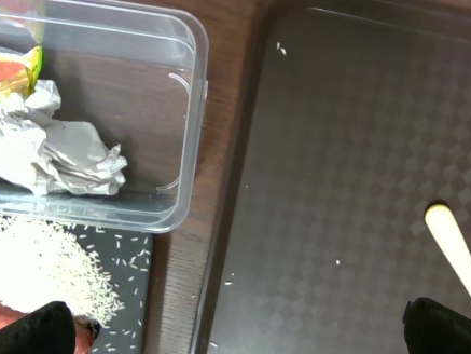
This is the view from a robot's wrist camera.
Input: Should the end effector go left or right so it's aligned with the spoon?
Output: Right, as far as I can tell.
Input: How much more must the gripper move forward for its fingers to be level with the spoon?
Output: Approximately 19.7 cm.
